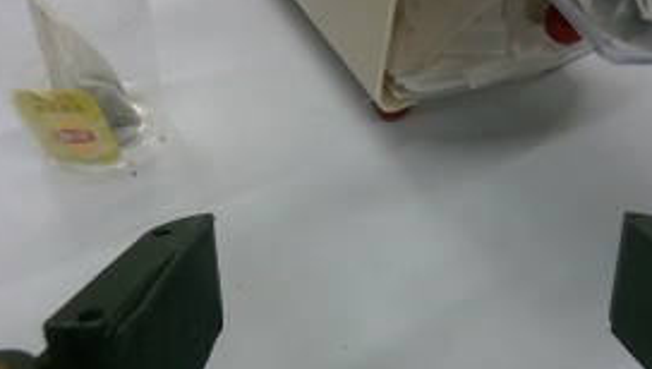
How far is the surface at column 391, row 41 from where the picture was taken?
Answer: The camera is 0.184 meters from the surface at column 391, row 41.
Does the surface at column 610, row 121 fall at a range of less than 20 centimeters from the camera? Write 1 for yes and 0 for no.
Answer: 0
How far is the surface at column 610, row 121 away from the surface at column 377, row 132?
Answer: The distance is about 0.116 meters.
